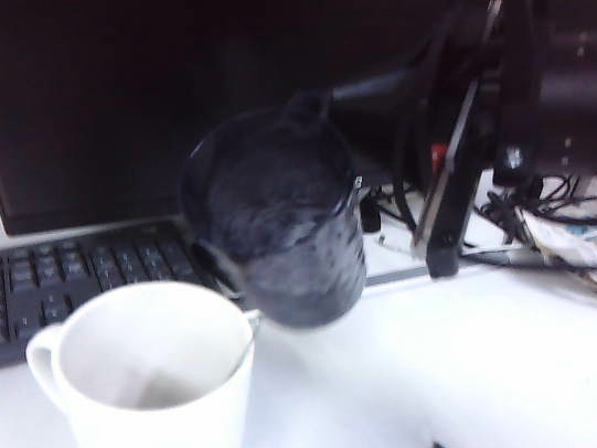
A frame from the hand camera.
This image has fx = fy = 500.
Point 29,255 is 2 cm above the table.
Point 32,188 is 11 cm above the table.
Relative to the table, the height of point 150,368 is 7 cm.
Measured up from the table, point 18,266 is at 2 cm.
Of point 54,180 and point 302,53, point 54,180 is lower.
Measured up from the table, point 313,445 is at 0 cm.
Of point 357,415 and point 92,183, point 357,415 is lower.
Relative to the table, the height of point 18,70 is 19 cm.
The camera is 28 cm above the table.
